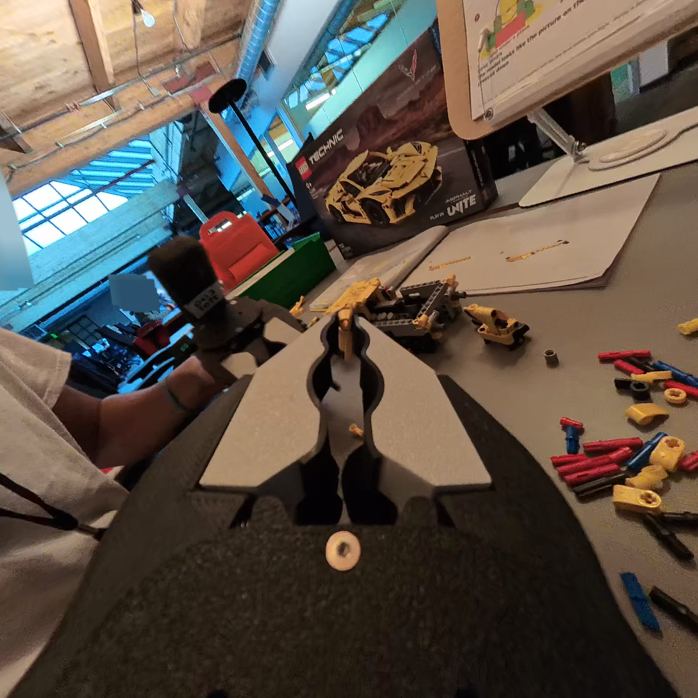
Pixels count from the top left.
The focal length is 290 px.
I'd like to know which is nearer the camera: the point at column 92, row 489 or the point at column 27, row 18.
Going with the point at column 92, row 489.
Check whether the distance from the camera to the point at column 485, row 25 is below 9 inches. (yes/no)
no
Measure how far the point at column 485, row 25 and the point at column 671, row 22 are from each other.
Straight line: 7.7 inches.
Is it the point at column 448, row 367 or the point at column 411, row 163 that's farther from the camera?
The point at column 411, row 163 is the more distant one.
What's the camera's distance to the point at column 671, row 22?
About 9.5 inches from the camera.
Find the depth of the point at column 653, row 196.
11.4 inches.
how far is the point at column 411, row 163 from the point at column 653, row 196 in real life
Estimated: 14.0 inches.
